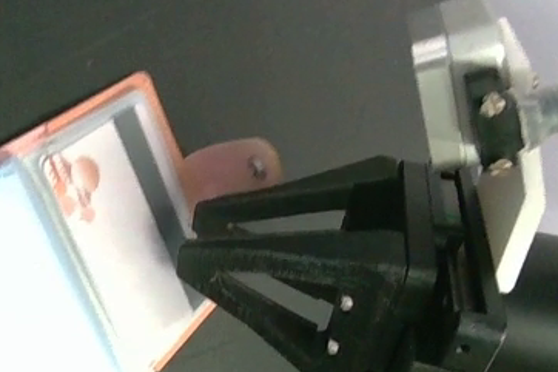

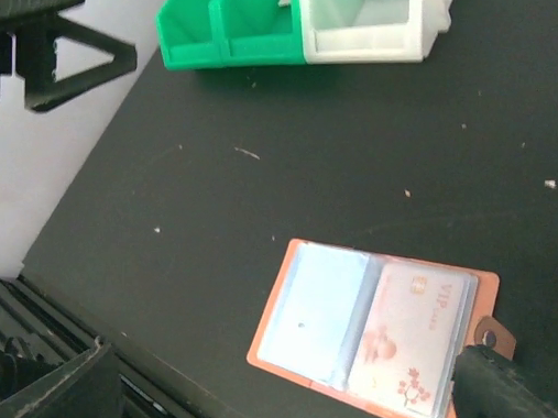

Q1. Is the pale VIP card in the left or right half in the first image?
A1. left

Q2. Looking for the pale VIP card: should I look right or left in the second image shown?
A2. right

